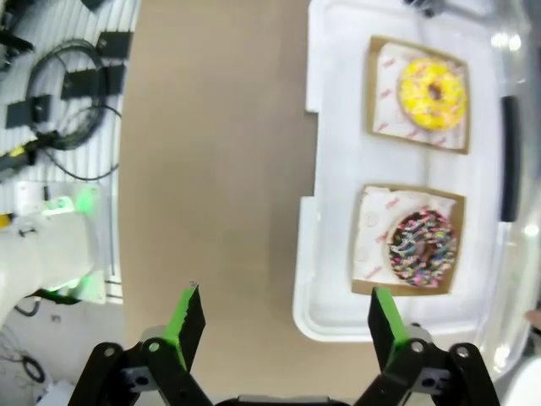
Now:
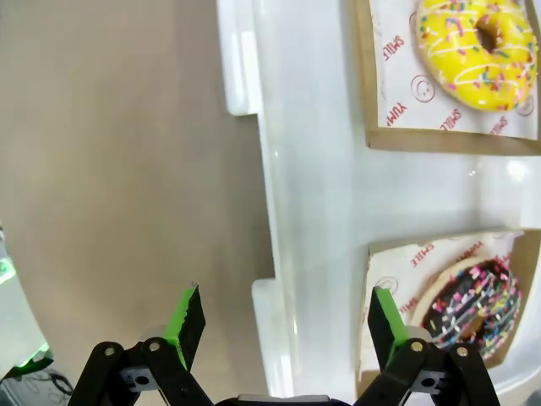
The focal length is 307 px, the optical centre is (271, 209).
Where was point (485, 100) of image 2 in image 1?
[428, 121]
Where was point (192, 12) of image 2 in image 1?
[290, 58]
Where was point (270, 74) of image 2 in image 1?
[326, 97]
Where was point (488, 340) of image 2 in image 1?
[434, 260]
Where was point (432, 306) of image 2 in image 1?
[397, 227]
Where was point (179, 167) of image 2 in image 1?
[270, 133]
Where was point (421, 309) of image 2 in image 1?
[391, 232]
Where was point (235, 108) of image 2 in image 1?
[309, 106]
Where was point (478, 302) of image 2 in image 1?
[424, 228]
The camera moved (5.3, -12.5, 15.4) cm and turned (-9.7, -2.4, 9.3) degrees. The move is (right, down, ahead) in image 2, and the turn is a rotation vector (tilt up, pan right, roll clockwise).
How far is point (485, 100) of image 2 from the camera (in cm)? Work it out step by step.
In image 1: (428, 121)
Lens distortion: too large to triangulate
Estimated depth: about 14.2 cm
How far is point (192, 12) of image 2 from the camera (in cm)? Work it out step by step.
In image 1: (290, 58)
Lens distortion: too large to triangulate
Estimated depth: about 16.4 cm
